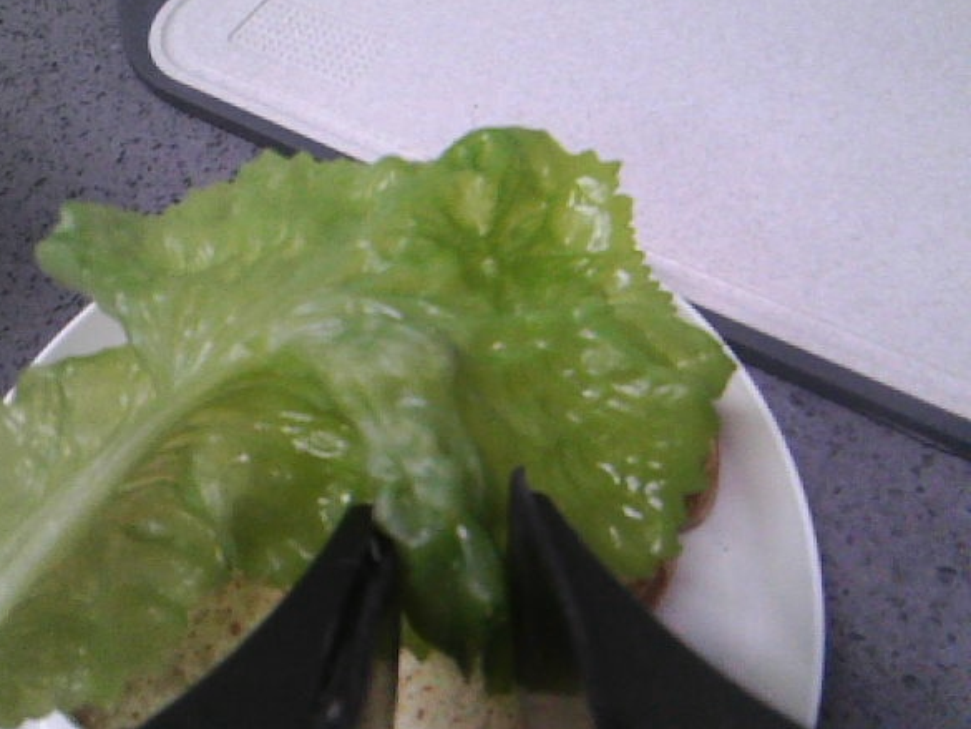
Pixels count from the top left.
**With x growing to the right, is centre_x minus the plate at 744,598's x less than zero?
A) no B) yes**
B) yes

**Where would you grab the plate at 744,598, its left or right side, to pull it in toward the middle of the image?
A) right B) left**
B) left

